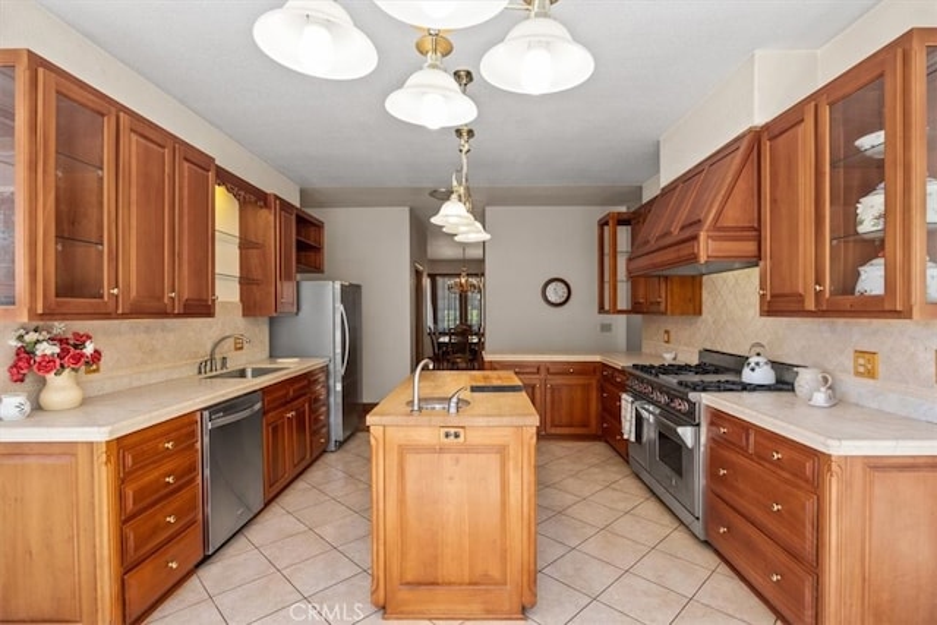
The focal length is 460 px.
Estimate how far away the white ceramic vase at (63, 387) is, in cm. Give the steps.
Opposite edges: (38, 396), (84, 396)
True span ≈ 20.8 cm
Apparent span = 84 - 38 = 46 px
Distance from the camera = focal length × true span / apparent span = 460 × 20.8 / 46 = 208.0 cm
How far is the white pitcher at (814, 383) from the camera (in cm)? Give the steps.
Opposite edges: (793, 383), (832, 383)
True span ≈ 19.4 cm
Apparent span = 832 - 793 = 39 px
Distance from the camera = focal length × true span / apparent span = 460 × 19.4 / 39 = 228.8 cm
